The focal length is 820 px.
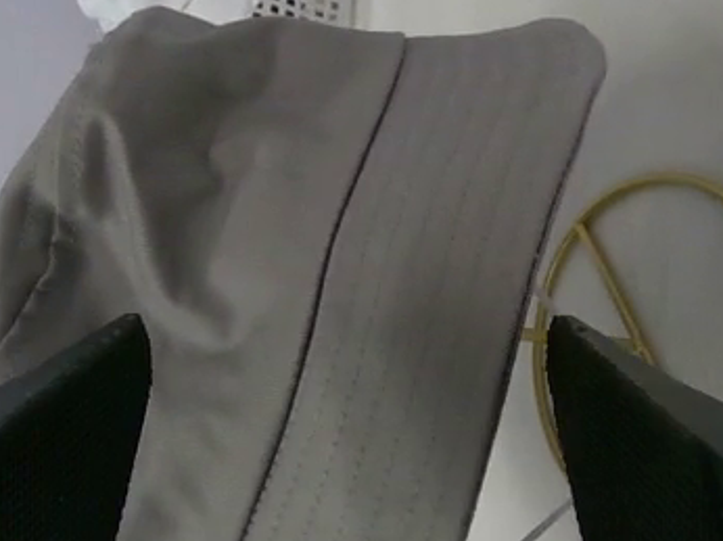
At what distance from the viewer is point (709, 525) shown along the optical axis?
8.4cm

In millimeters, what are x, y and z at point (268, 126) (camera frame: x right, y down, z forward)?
(-23, -35, 199)

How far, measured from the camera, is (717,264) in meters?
0.300

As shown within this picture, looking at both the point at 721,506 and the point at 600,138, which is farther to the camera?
the point at 600,138

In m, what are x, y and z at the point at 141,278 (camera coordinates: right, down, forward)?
(-0.051, 0.002, 0.189)

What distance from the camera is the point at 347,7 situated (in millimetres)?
649

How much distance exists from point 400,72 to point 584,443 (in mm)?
109

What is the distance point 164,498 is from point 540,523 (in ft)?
0.764

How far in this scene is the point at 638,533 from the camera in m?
0.105

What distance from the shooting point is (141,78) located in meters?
0.200

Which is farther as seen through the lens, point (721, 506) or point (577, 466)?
point (577, 466)

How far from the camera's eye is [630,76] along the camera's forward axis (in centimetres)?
35.2

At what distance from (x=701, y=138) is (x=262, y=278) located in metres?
0.208

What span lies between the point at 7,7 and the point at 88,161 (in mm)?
727

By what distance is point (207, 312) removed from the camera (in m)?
0.184

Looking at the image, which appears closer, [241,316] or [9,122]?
[241,316]

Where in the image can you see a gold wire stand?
(673,176)

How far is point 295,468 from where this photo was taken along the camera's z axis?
181 mm
